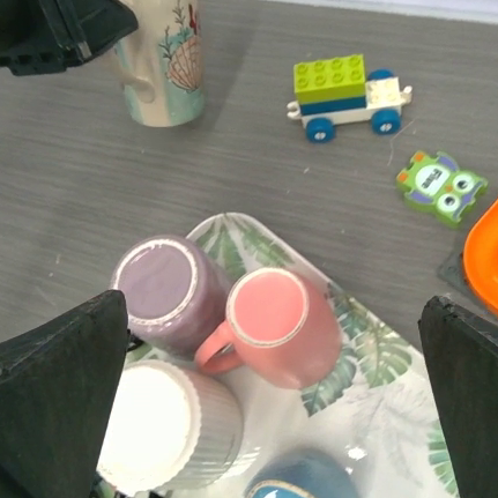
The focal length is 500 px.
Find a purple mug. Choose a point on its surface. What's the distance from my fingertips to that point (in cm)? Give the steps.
Where the fingertips would meet: at (272, 307), depth ≈ 14.9 cm
Purple mug: at (171, 281), depth ≈ 37.9 cm
Ahead = object depth - fingertip depth = 37.9 - 14.9 = 23.0 cm
Right of the fingertips ≈ -8.1 cm
Down from the fingertips ≈ 0.8 cm
Total distance = √(ahead² + right² + down²) = √(23.0² + (-8.1)² + 0.8²) = 24.4 cm
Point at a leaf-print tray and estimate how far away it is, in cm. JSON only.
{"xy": [362, 416], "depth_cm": 39.5}
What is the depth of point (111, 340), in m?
0.14
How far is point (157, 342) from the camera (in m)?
0.38
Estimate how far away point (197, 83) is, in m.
0.46
